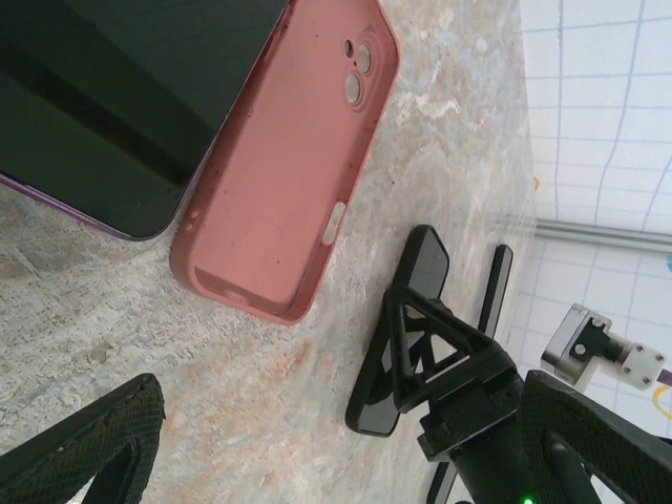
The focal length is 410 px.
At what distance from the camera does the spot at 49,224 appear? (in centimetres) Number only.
10.1
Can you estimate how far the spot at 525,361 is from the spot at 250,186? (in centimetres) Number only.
85.3
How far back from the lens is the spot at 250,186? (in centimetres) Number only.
15.3
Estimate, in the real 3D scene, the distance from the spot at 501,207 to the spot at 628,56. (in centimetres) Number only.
21.9
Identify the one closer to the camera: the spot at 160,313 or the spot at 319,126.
spot at 160,313
